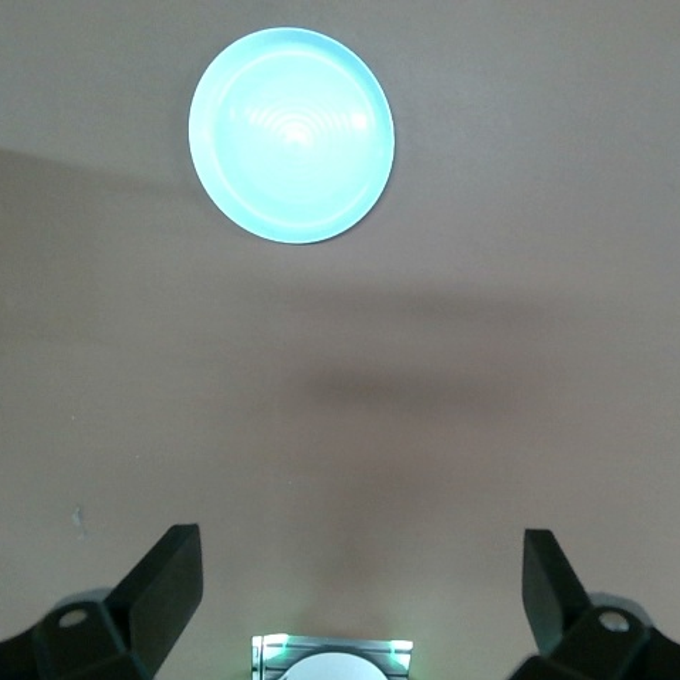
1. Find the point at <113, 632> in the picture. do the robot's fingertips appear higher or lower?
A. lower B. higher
B. higher
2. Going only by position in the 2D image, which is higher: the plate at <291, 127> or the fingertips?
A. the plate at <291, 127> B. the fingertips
A. the plate at <291, 127>
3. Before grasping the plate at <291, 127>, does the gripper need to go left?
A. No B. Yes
B. Yes
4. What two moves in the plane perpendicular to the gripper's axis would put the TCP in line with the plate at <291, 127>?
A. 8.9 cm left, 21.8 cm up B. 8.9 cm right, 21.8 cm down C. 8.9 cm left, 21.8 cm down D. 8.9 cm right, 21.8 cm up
A. 8.9 cm left, 21.8 cm up
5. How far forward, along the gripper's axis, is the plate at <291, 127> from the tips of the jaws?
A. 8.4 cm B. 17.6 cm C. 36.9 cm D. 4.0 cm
C. 36.9 cm
